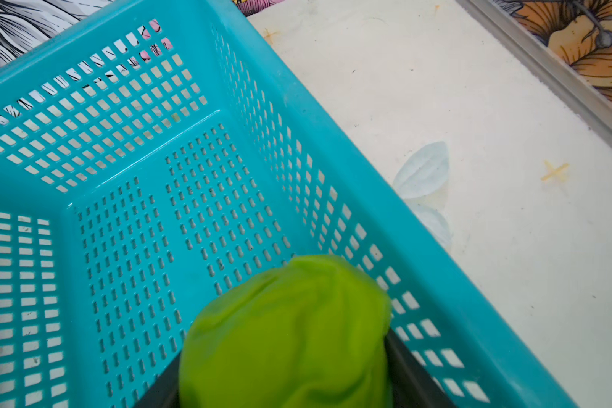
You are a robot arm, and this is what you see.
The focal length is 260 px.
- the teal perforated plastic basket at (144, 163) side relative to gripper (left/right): Left
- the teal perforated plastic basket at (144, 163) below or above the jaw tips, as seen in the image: Above
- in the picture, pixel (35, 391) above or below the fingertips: Below
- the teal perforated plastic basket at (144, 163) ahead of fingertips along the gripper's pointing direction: 176 millimetres
